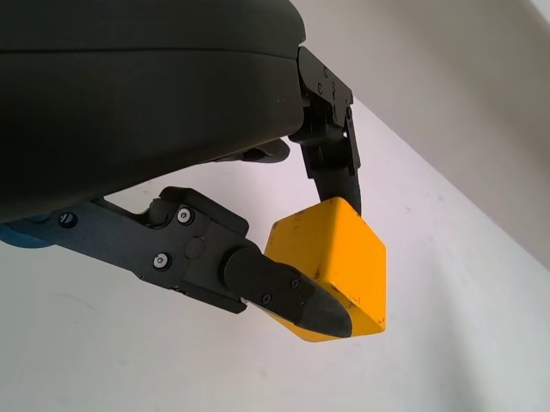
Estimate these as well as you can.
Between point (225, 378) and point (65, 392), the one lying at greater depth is point (225, 378).
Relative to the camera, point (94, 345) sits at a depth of 0.171 meters.
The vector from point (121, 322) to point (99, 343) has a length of 0.015 meters.
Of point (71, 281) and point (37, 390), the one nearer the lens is point (37, 390).
